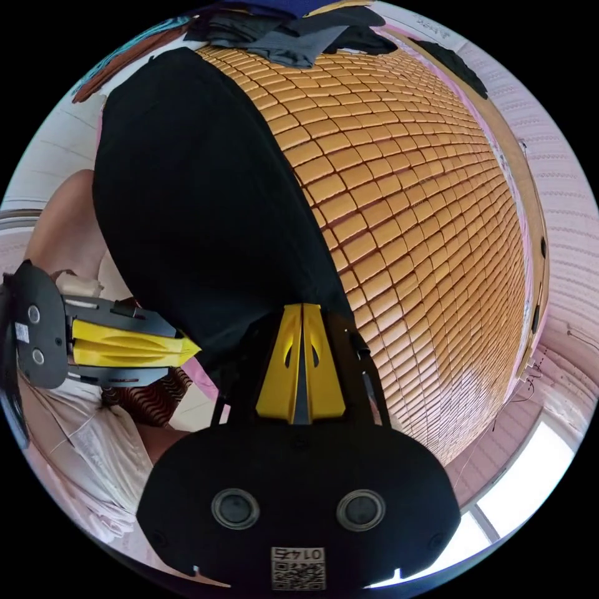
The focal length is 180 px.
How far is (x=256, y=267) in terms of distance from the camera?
6.53 inches

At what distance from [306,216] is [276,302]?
0.092 meters

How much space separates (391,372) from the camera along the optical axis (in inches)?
9.23

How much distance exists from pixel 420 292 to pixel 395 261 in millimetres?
67

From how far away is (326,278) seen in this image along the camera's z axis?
18.0 cm

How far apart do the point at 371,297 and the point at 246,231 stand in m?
0.155

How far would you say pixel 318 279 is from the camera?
0.179 metres

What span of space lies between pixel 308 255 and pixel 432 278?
7.49 inches

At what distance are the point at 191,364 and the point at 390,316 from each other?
26.4cm

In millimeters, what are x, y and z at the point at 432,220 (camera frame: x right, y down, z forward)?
(188, -121, 192)

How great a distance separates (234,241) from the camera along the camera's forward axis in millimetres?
156

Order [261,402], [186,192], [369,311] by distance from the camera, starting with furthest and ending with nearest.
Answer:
[369,311] > [186,192] > [261,402]

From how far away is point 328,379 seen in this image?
69mm

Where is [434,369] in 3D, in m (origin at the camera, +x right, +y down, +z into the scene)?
(0.242, 0.115, 0.250)

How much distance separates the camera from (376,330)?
0.211m

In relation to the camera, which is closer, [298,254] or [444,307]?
[298,254]

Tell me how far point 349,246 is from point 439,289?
173mm

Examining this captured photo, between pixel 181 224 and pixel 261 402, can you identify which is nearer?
pixel 261 402

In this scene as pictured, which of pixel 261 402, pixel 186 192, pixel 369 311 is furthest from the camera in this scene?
pixel 369 311

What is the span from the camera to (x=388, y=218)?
0.181 m

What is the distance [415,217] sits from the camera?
0.187 meters

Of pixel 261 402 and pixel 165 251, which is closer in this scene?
pixel 261 402

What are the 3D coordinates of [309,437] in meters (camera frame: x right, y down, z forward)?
(0.003, 0.041, 0.045)
